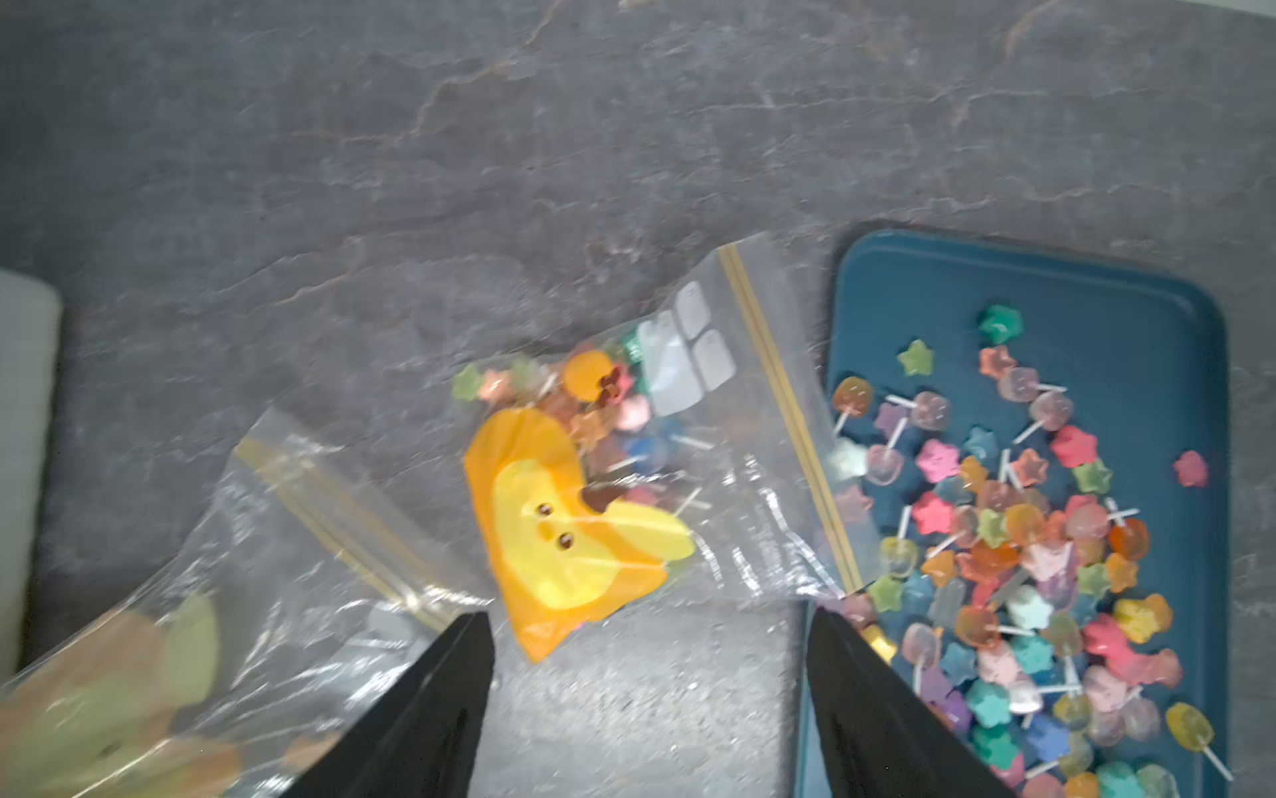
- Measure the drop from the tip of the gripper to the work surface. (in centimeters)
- 18.4 centimetres
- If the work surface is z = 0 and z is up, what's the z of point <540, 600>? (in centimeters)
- 3.4 centimetres
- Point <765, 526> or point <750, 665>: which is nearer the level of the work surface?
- point <750, 665>
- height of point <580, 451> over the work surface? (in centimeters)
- 4.3 centimetres
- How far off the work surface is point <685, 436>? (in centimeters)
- 4.6 centimetres
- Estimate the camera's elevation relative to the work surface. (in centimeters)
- 28.3 centimetres
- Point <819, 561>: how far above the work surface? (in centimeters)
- 5.8 centimetres
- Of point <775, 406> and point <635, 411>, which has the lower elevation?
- point <635, 411>
